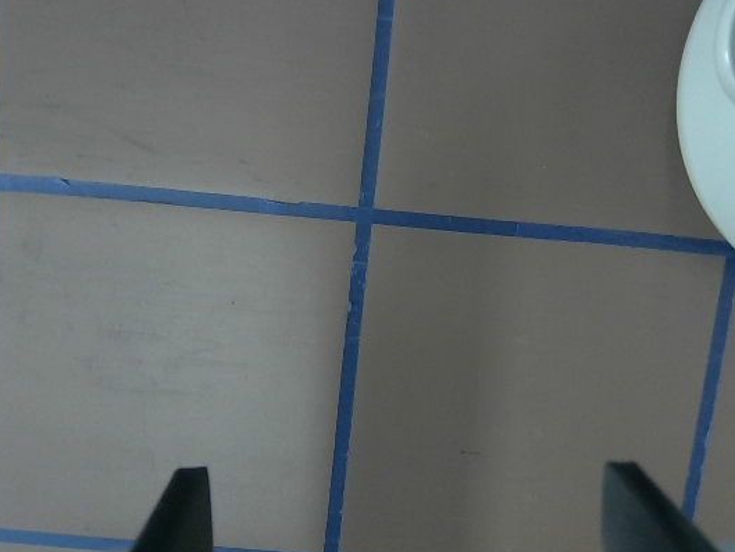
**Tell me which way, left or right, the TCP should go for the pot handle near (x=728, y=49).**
right

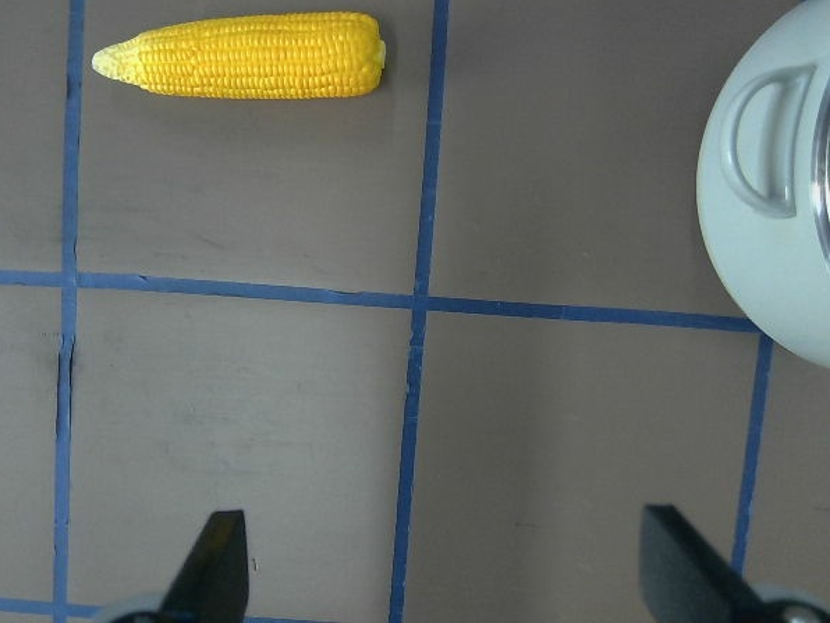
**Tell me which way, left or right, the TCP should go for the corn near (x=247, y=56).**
left

